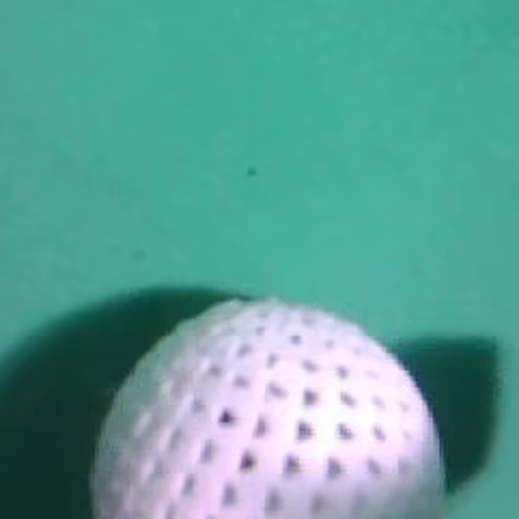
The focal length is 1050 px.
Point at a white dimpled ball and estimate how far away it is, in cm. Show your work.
Pixel: (268, 470)
Endpoints: (93, 489), (442, 489)
Apparent size = 442 - 93 = 349 px
Physical size ≈ 3.7 cm
Depth = focal length · physical size / apparent size = 1050 · 3.7 / 349 = 11.1 cm
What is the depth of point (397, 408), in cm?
11.0
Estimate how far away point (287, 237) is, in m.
0.133
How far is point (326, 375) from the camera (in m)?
0.107
